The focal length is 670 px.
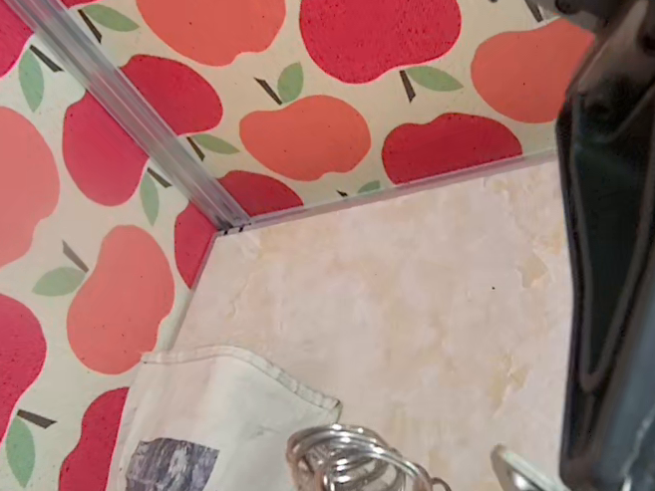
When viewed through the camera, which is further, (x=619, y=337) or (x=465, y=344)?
(x=465, y=344)

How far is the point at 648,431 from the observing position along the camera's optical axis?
0.278 feet

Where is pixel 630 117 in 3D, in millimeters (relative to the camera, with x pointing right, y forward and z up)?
(56, 118, 22)

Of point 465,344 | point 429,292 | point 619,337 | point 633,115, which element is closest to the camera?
point 619,337

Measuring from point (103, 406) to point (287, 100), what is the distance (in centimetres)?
41.8

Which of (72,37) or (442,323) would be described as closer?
(442,323)

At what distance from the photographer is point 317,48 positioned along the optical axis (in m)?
0.788

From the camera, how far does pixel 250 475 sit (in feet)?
2.070

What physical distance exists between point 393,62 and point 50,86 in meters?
0.423

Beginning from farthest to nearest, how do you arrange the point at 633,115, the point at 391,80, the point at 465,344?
the point at 391,80
the point at 465,344
the point at 633,115

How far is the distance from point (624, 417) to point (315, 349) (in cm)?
67.8

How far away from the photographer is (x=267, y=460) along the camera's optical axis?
644mm

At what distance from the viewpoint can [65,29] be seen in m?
0.850

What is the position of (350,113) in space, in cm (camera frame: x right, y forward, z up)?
(3.3, 84.8, 15.8)

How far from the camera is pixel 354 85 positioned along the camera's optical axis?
81.4cm

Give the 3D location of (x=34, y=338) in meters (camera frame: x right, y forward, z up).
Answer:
(-0.324, 0.793, -0.096)

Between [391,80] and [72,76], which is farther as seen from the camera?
[72,76]

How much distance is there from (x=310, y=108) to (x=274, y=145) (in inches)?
3.79

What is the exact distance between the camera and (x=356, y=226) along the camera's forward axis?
0.844 m

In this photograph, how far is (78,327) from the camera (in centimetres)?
84.1

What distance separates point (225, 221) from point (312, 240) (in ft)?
0.706

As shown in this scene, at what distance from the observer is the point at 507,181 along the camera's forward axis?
74.7cm

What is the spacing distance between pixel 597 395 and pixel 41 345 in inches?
31.33
